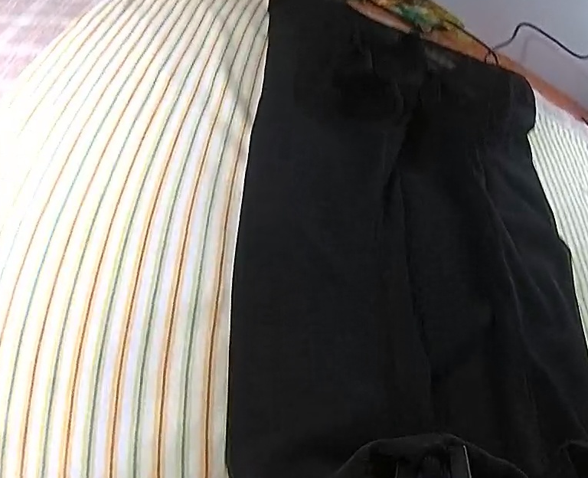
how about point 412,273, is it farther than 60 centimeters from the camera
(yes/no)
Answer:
No.
